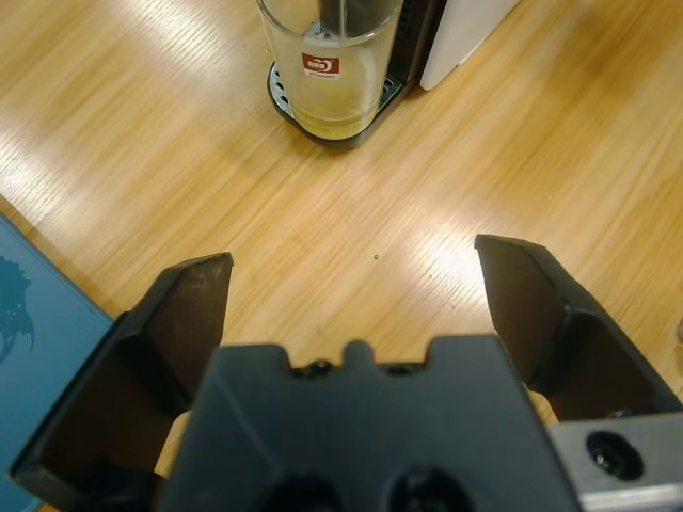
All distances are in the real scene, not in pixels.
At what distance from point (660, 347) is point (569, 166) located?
0.154m

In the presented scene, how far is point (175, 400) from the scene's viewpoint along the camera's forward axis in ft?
0.280

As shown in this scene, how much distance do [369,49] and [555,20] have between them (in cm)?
23.3

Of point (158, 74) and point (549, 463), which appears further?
point (158, 74)

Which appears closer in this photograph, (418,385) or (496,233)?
(418,385)

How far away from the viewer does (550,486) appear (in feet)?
0.124

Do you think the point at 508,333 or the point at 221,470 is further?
the point at 508,333

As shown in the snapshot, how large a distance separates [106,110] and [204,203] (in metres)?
0.110

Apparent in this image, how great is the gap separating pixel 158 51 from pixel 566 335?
1.090 ft

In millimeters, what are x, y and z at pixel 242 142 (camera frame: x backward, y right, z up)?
(-244, -82, 104)

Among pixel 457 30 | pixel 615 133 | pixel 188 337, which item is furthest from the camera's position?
pixel 615 133

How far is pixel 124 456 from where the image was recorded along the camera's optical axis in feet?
0.227

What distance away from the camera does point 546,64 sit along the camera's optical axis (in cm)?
26.3

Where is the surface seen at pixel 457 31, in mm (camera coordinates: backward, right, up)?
(-205, 71, 160)

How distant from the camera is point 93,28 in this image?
0.822ft

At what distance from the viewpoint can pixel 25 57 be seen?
9.65 inches

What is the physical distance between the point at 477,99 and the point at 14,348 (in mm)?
395

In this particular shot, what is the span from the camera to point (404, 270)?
23.6 cm

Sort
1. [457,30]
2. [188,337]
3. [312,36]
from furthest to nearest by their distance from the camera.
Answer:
[457,30] > [312,36] > [188,337]

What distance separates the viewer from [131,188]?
236 mm

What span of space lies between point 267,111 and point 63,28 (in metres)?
0.191

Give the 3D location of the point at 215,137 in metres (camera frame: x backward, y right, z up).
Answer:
(-0.244, -0.103, 0.108)

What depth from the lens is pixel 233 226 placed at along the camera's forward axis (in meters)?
0.236
